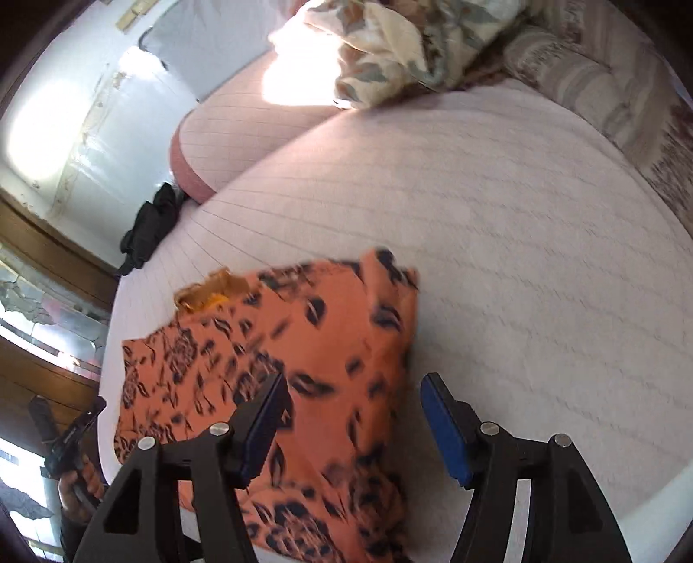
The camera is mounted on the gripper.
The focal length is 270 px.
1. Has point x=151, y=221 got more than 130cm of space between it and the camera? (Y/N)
N
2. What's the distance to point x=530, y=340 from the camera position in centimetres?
It's about 14.5cm away.
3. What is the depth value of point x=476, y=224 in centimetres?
It's roughly 20.1cm from the lens.
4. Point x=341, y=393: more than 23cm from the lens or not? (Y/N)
N
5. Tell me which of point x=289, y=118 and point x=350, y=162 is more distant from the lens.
That would be point x=289, y=118.
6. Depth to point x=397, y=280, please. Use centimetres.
Point x=397, y=280 sits about 18.0cm away.
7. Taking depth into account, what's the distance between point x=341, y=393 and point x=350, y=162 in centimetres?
Roughly 30.0cm.
